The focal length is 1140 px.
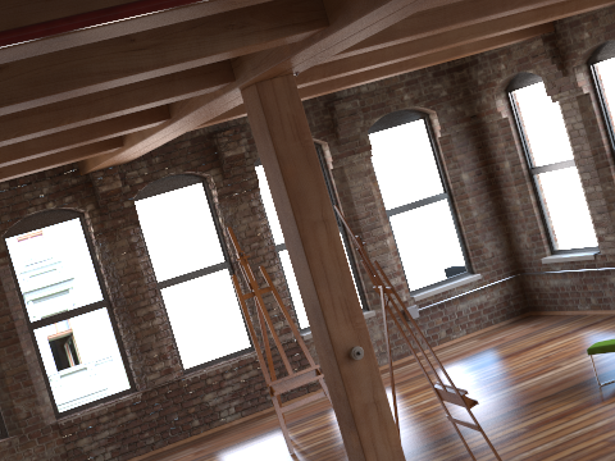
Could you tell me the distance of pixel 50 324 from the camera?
38.9 ft

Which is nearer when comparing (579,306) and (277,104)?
(277,104)

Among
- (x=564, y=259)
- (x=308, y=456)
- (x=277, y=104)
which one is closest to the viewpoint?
(x=277, y=104)

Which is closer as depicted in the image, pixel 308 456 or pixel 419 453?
pixel 419 453

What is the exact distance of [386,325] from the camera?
26.3 ft

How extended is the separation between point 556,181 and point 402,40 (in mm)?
5487

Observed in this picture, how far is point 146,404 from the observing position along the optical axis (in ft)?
39.6

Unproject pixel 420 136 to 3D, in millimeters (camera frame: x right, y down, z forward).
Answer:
(1358, -1133, 13888)

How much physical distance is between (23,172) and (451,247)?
19.4ft

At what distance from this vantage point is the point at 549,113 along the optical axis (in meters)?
13.1

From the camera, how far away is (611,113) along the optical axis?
12148 millimetres

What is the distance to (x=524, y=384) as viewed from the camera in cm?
1053

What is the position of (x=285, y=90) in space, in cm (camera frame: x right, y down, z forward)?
(-15, -94, 768)

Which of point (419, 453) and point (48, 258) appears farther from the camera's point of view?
point (48, 258)

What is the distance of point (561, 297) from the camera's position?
13471mm

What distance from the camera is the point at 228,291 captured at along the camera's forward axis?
12.7 metres

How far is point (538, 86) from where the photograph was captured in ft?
42.9

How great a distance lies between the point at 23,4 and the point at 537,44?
8955 millimetres

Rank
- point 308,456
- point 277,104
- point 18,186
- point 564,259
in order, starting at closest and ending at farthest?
point 277,104, point 308,456, point 18,186, point 564,259

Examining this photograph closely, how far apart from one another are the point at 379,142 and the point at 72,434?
4993 millimetres

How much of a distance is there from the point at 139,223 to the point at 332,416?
294 cm

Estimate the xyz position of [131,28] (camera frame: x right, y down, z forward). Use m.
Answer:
(-0.69, -0.79, 4.41)

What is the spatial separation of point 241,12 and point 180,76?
1472 mm
